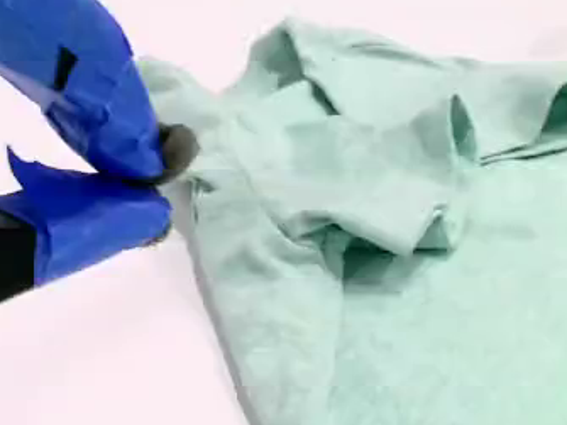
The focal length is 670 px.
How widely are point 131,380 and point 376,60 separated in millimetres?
143

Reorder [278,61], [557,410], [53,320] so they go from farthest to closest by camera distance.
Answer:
[278,61]
[53,320]
[557,410]

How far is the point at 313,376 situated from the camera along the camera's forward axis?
0.457ft

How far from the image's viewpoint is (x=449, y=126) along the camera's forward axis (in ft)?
0.612

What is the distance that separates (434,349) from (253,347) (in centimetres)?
3.9

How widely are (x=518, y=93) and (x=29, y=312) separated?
158mm

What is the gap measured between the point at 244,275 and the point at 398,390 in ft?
0.147

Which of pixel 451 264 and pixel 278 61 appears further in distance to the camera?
pixel 278 61

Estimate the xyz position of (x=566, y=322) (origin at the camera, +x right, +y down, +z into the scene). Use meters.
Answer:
(0.059, 0.023, 0.146)

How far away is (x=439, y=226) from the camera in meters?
0.160

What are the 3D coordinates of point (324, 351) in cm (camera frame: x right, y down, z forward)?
(0.8, 3.0, 14.4)

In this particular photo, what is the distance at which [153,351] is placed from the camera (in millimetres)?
168

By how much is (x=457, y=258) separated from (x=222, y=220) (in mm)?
57

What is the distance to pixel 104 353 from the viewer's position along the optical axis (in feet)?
0.556

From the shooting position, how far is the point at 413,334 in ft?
0.485

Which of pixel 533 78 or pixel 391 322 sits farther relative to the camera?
pixel 533 78

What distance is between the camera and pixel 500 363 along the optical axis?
0.140m

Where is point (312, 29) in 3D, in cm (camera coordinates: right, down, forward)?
(1.0, -6.9, 25.8)

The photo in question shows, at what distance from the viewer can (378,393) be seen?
0.137 metres

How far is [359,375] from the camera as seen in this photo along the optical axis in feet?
0.463

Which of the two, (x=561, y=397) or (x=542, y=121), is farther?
(x=542, y=121)

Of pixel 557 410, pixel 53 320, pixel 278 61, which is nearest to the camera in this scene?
pixel 557 410
